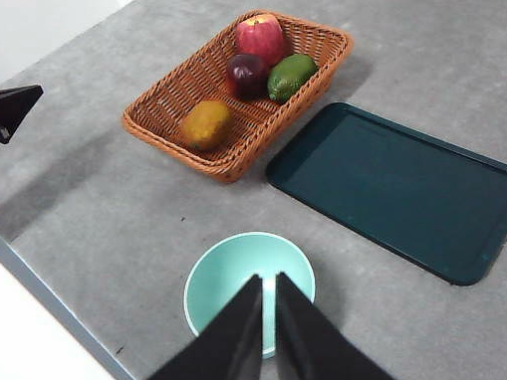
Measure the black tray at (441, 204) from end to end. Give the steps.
Physical span: about 26.7 cm
Edges: (302, 128), (506, 237)
Span in pixels = sqrt((506 - 302)^2 + (237 - 128)^2) = 231 px
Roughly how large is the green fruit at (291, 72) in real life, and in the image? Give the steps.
Physical span: about 7.4 cm
Edges: (269, 95), (308, 55)
Span in pixels = sqrt((308 - 269)^2 + (95 - 55)^2) = 56 px
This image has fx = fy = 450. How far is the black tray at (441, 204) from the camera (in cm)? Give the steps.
Distance from the camera = focal length * physical span / span in pixels = 450 * 26.7 / 231 = 52.0 cm
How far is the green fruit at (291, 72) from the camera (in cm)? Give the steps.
Distance from the camera = focal length * physical span / span in pixels = 450 * 7.4 / 56 = 59.5 cm
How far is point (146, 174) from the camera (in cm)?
58.4
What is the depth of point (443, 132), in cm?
55.6
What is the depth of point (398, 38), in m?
0.690
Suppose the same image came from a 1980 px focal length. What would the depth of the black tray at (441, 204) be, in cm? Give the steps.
Distance from the camera = focal length * physical span / span in pixels = 1980 * 26.7 / 231 = 228.9 cm
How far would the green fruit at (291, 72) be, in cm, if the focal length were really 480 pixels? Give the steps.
Distance from the camera = focal length * physical span / span in pixels = 480 * 7.4 / 56 = 63.4 cm
